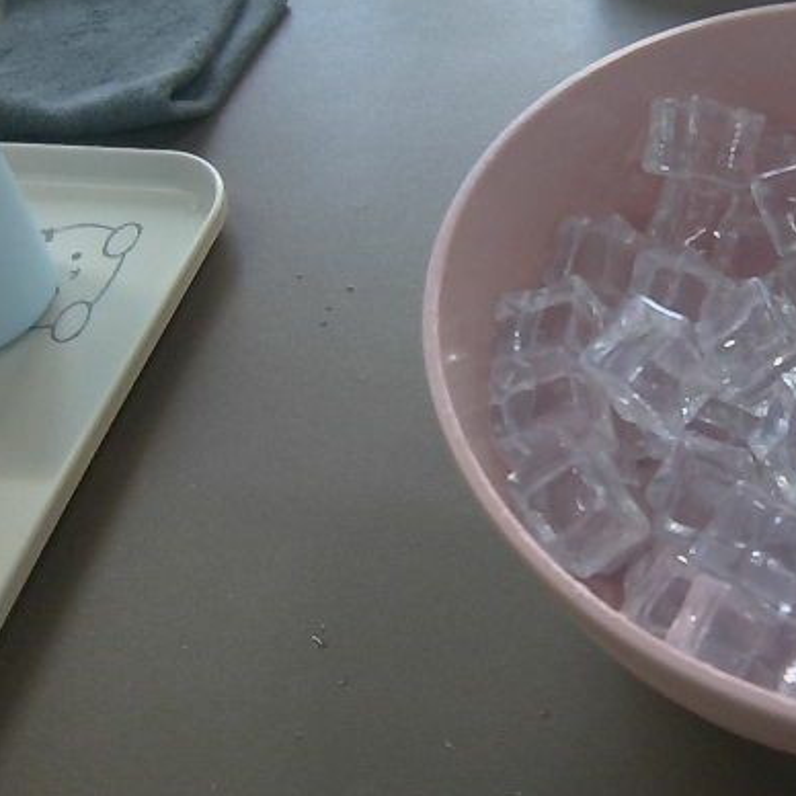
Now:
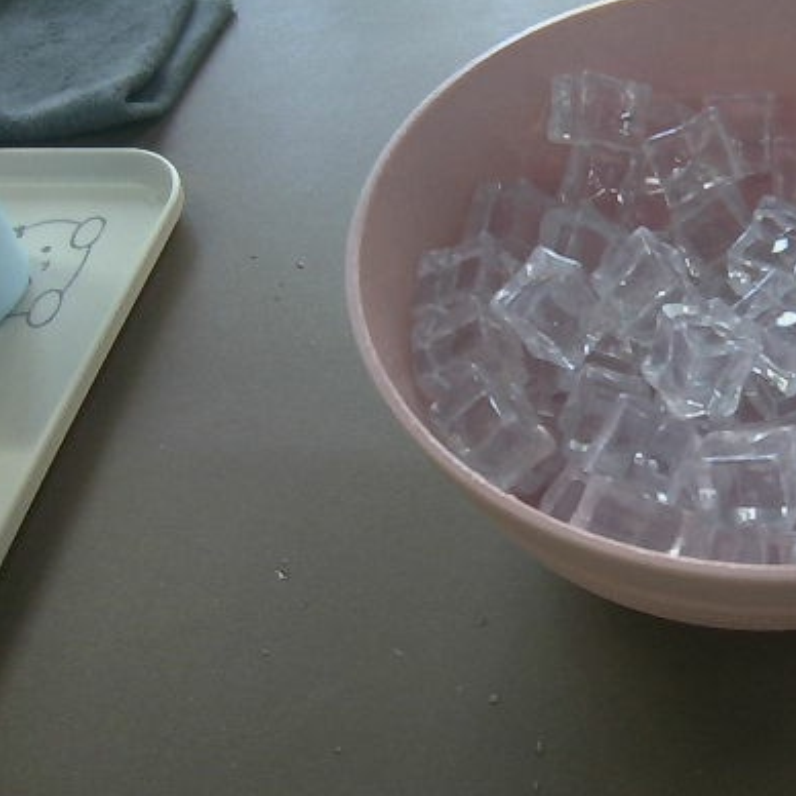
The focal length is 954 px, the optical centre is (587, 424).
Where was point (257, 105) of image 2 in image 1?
[309, 110]
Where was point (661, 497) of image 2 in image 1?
[783, 608]
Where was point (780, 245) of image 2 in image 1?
out of view
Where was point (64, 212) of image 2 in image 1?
[97, 216]
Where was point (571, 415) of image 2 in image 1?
[664, 489]
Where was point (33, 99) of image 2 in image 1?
[71, 92]
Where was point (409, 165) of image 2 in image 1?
[495, 196]
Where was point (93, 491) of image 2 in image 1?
[114, 532]
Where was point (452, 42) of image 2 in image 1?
[520, 51]
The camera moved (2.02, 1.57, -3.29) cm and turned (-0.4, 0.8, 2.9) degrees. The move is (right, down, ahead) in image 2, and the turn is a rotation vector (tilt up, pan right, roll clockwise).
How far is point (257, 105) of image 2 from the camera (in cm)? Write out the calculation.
In image 1: (309, 110)
Lens distortion: small
With the camera's turn undone = (309, 110) rotated by (0.4, -0.8, -2.9) degrees = (278, 116)
Shift in x = 278 - 257 = 21 px
Pixels from centre = 278 - 587 = -309 px
Depth = (focal length * move right - pixels from centre * move ahead) / shift = (954 * 2.02 - (-309) * (-3.29)) / 21 = (1927.08 - 1016.61) / 21 = 910.47 / 21 = 43.4 cm
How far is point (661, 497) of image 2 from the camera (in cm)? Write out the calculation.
In image 1: (783, 608)
Lens distortion: small
With the camera's turn undone = (783, 608) rotated by (0.4, -0.8, -2.9) degrees = (778, 591)
Shift in x = 778 - 661 = 117 px
Pixels from centre = 778 - 587 = 191 px
Depth = (focal length * move right - pixels from centre * move ahead) / shift = (954 * 2.02 - 191 * (-3.29)) / 117 = (1927.08 - (-628.39)) / 117 = 2555.47 / 117 = 21.8 cm
